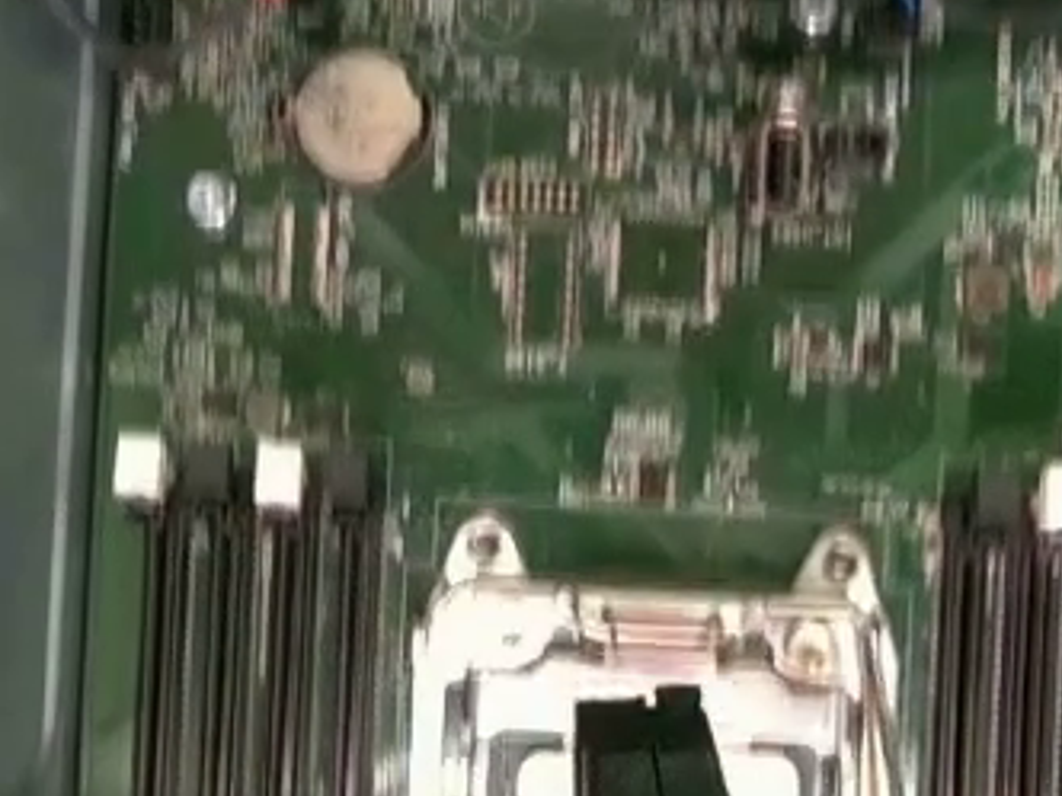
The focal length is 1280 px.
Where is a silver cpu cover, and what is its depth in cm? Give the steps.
Pixel: (794, 669)
Opposite edges: (414, 695), (894, 703)
Size in the image = sqrt((894 - 414)**2 + (703 - 695)**2) = 480 px
True size ~ 7.5 cm
Depth = focal length * true size / size in the image = 1280 * 7.5 / 480 = 20.0 cm
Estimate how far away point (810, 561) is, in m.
0.198
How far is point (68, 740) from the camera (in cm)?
19.7
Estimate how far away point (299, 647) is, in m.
0.197
